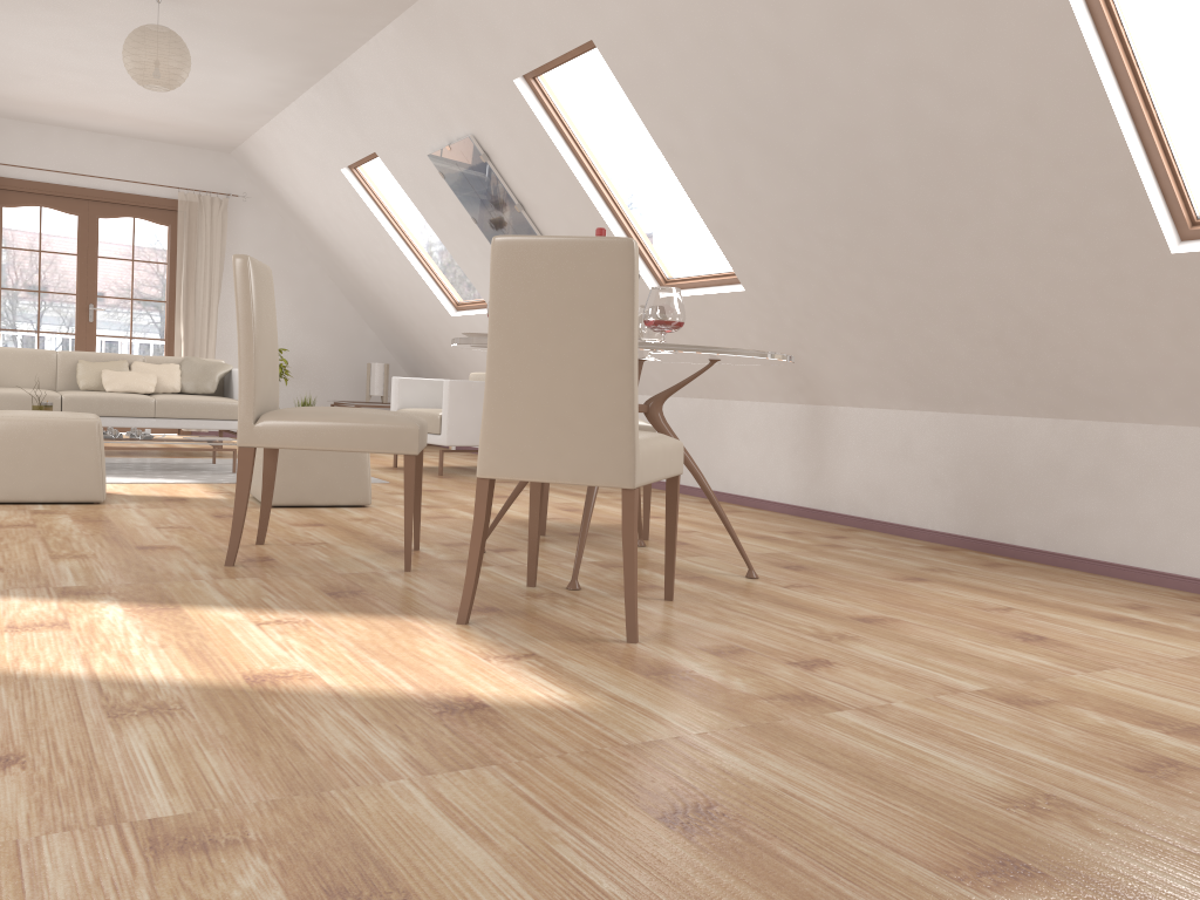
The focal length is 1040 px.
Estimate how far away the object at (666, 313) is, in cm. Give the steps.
Edges: (663, 286), (663, 341)
Real span ≈ 17.1 cm
Span in the image = 341 - 286 = 55 px
Distance = focal length × real span / span in the image = 1040 × 17.1 / 55 = 323.3 cm
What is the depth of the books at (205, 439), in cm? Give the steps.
Edges: (183, 439), (236, 439)
Real span ≈ 33.1 cm
Span in the image = 236 - 183 = 53 px
Distance = focal length × real span / span in the image = 1040 × 33.1 / 53 = 649.5 cm
